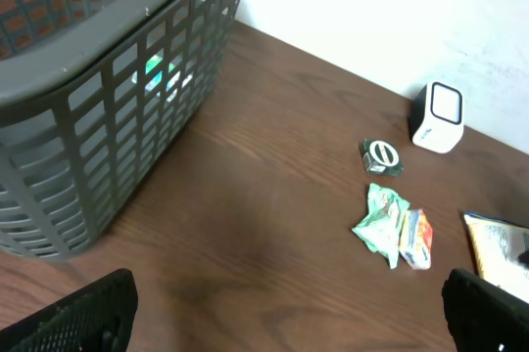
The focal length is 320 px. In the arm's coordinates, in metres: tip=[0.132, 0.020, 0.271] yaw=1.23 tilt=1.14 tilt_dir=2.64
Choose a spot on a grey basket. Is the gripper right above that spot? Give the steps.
Grey basket: at (85, 104)
Where the gripper would land: below the image
Error right in the image: about -0.100 m
Error up in the image: about 0.110 m
Image right, in the arm's axes = (cos(yaw), sin(yaw)) = (cos(1.23), sin(1.23)) = (0.334, 0.942)
Image up, in the arm's axes = (-sin(yaw), cos(yaw)) = (-0.942, 0.334)
Move = error right * image right + error up * image up = -0.100 * (0.334, 0.942) + 0.110 * (-0.942, 0.334) = (-0.137, -0.057) m
New position = tip + move = (0.132, 0.020) + (-0.137, -0.057) = (-0.005, -0.037) m
Distance to move = sqrt((-0.137)^2 + (-0.057)^2) = 0.148 m
Lined up (within 0.02 m)? 0.148 >= 0.02, so no
